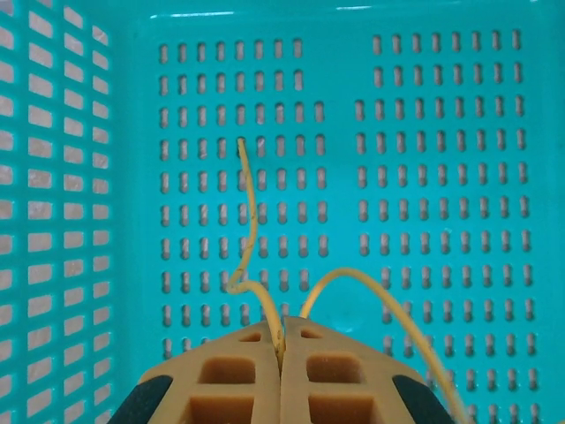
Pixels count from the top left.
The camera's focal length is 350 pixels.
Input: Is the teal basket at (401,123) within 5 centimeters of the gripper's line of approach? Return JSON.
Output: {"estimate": false}
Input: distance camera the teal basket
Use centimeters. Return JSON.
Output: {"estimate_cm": 15.5}
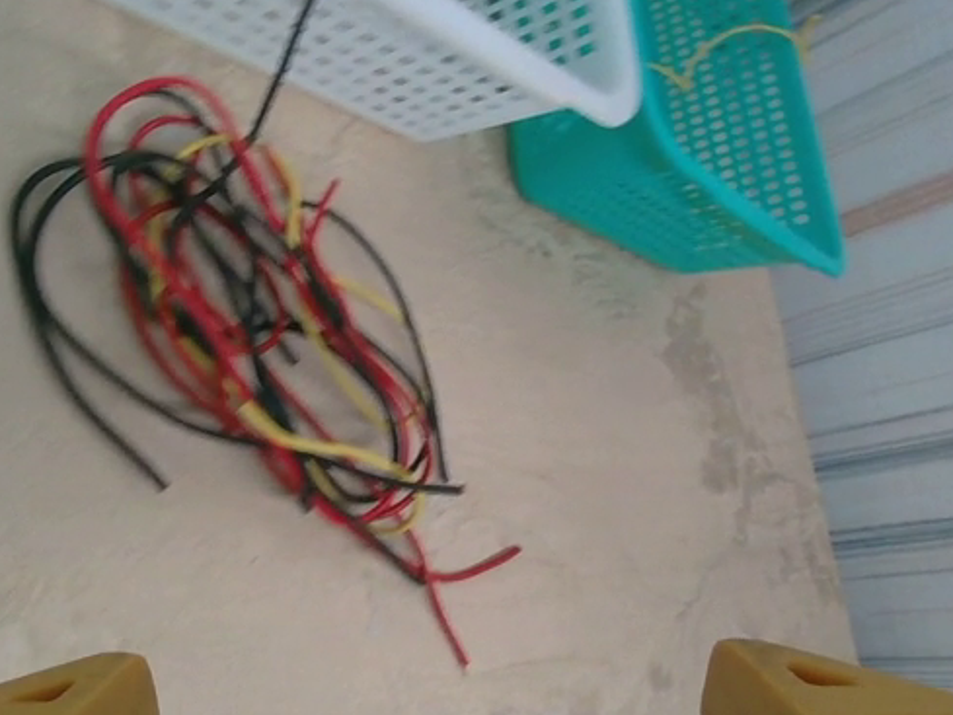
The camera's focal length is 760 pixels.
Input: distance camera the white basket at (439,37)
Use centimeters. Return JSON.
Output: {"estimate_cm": 25.8}
